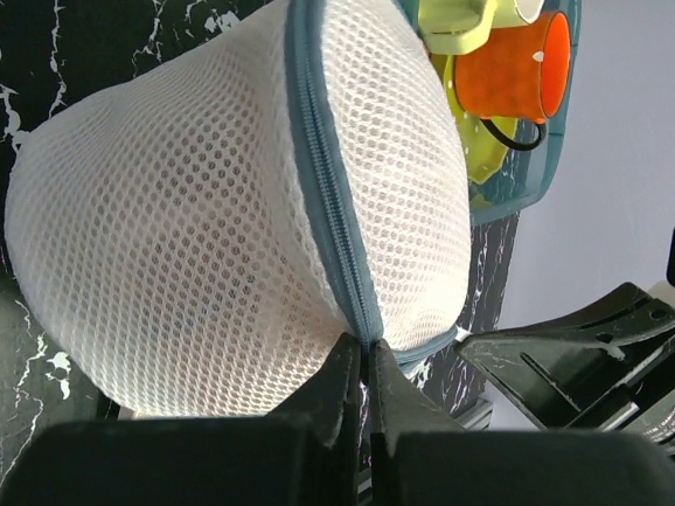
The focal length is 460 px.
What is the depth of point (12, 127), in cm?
19.4
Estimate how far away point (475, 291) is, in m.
0.661
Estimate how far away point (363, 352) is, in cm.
13.2
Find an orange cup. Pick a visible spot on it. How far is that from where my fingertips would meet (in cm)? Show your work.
Where the fingertips would meet: pixel (367, 344), depth: about 14.9 cm
Orange cup: pixel (515, 76), depth: about 39.5 cm
Forward = object depth - fingertip depth = 39.5 - 14.9 = 24.6 cm
Right of the fingertips: about 12.6 cm
Down from the fingertips: about -20.1 cm
Distance = sqrt(forward^2 + right^2 + down^2) = sqrt(24.6^2 + 12.6^2 + (-20.1)^2) = 34.2 cm
